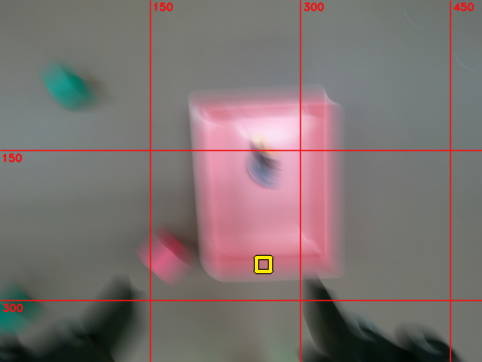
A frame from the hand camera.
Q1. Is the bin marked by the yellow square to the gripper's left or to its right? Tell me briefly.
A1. Right, judging by the image.

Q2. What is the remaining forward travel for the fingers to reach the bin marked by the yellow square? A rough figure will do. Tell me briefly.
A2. Close to 39 cm.

